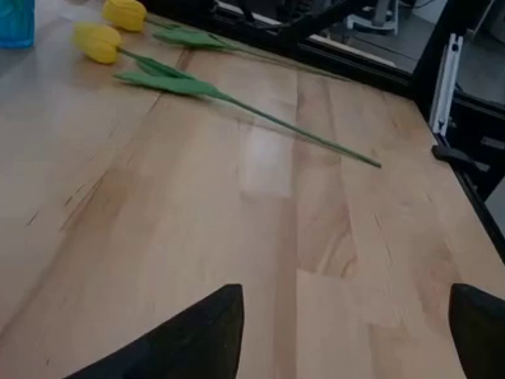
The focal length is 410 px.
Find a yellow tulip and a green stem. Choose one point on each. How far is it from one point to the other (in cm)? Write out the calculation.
Yellow tulip: at (96, 38), depth: about 39.0 cm
Green stem: at (325, 142), depth: about 43.1 cm
Difference across the image: about 23.8 cm
Depth difference = 43.1 - 39.0 = 4.1 cm
Straight-line distance = sqrt(difference across the image^2 + depth difference^2) = sqrt(23.8^2 + 4.1^2) = 24.2 cm
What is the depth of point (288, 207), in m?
0.328
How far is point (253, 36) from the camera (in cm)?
58.6
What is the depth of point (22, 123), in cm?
29.8
